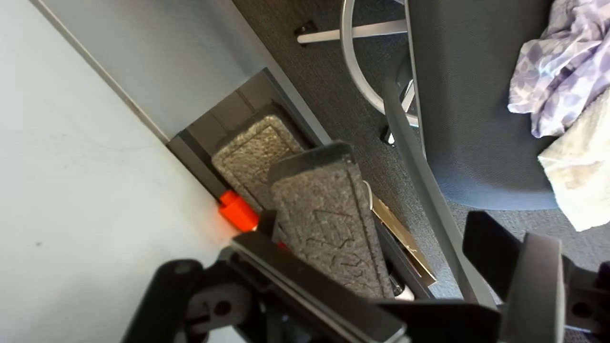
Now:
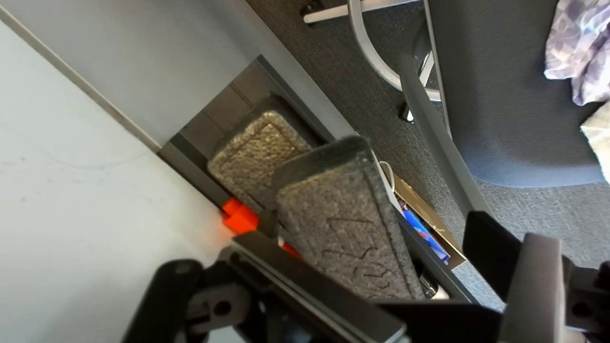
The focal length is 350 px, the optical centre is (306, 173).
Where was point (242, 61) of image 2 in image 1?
[240, 72]
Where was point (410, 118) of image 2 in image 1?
[391, 141]
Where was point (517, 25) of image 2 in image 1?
[486, 63]
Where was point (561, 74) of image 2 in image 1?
[522, 108]
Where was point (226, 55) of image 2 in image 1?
[224, 65]
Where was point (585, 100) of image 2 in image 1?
[541, 133]
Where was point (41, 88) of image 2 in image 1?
[75, 78]
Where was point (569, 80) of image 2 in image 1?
[528, 114]
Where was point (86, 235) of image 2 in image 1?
[111, 203]
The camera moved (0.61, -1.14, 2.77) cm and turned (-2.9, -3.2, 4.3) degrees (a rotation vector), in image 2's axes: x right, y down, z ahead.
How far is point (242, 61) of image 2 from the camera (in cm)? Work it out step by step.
Match in image 1: (240, 72)
Lens distortion: small
With the camera's turn undone = (240, 72) rotated by (2.9, 3.2, -4.3) degrees = (251, 58)
Shift in x = 251 - 242 = 9 px, too small to triangulate
Depth ~ 49.2 cm
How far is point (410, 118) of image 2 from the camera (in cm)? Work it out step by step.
Match in image 1: (391, 141)
Lens distortion: small
With the camera's turn undone = (391, 141) rotated by (2.9, 3.2, -4.3) degrees = (409, 115)
Shift in y = 115 - 118 = -3 px, too small to triangulate
Depth ~ 107.2 cm
